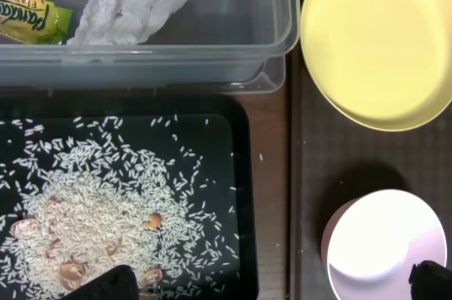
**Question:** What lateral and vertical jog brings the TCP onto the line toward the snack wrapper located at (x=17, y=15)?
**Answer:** 7.8 inches to the left and 2.8 inches up, roughly.

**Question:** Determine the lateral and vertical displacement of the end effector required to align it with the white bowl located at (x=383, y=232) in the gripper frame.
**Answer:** To center the white bowl located at (x=383, y=232) on the tool axis, the gripper moves 4.5 inches to the right and 5.1 inches down.

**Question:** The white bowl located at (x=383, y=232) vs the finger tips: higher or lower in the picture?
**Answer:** The white bowl located at (x=383, y=232) is higher in the picture.

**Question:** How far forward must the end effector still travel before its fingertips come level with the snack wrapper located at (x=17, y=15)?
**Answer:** Roughly 7.9 inches ahead of the tips.

